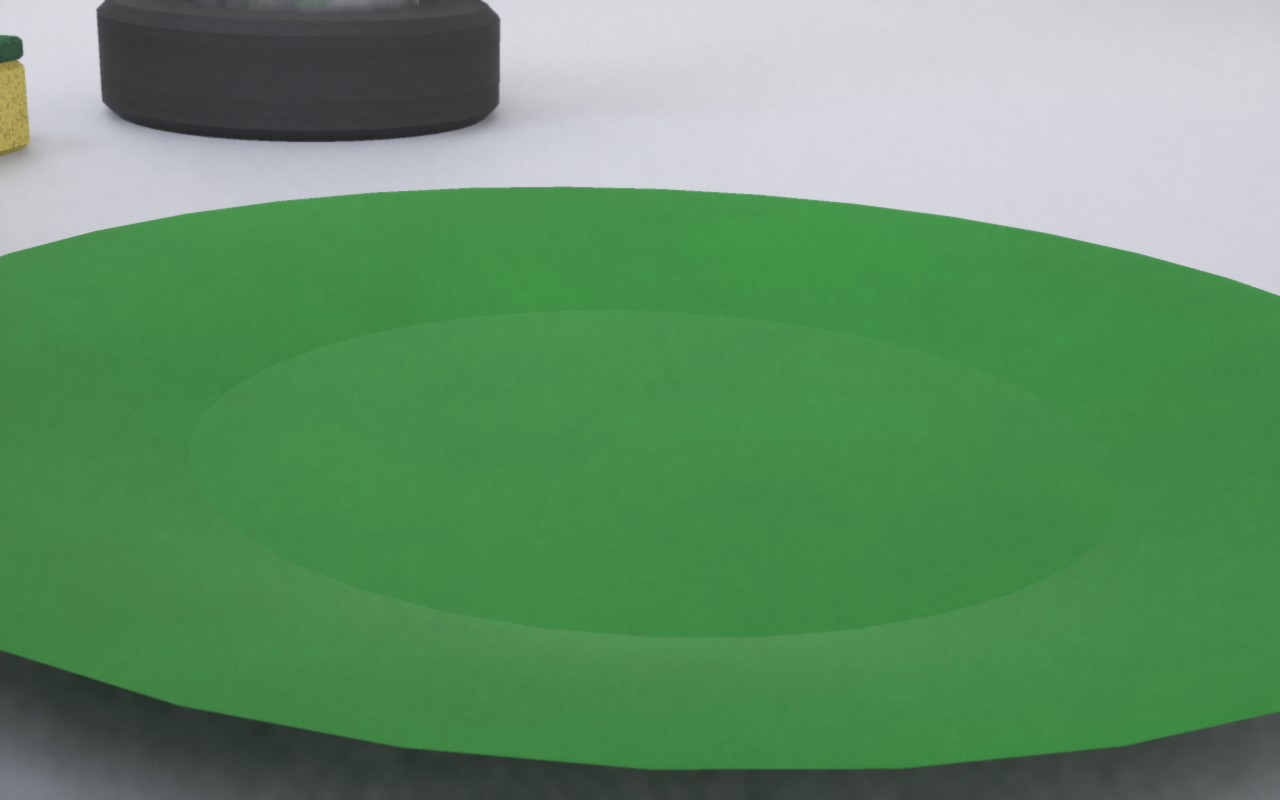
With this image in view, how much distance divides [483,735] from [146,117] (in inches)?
15.68

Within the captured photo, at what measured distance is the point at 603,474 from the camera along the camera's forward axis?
240 millimetres

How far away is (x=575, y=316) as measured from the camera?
1.039 ft

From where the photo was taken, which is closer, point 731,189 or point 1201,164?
point 731,189

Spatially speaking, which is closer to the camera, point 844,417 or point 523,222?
point 844,417

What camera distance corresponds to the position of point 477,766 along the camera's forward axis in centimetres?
17.2

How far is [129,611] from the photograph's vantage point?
171mm

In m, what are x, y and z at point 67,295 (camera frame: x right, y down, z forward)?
(-0.095, -0.017, 0.281)

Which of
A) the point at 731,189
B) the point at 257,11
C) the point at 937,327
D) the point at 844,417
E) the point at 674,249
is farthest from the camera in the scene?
the point at 257,11

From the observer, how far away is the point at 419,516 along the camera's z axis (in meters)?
0.223

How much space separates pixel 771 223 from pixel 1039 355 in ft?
0.250

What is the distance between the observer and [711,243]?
343mm

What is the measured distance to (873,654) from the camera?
0.178 meters

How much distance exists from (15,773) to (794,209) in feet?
0.736

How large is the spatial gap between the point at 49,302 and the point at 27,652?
134 millimetres

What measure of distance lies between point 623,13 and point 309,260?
0.589 meters

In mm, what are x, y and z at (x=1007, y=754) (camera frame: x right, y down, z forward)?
(31, 30, 144)

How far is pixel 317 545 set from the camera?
21.3 centimetres

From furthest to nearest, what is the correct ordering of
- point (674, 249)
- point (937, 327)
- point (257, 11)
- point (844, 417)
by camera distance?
point (257, 11)
point (674, 249)
point (937, 327)
point (844, 417)

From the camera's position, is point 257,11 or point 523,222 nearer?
point 523,222

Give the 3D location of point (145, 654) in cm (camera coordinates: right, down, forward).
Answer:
(-4.6, 2.4, 15.8)

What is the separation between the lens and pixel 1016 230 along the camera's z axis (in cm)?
34.0

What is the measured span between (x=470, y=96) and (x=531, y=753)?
1.323ft
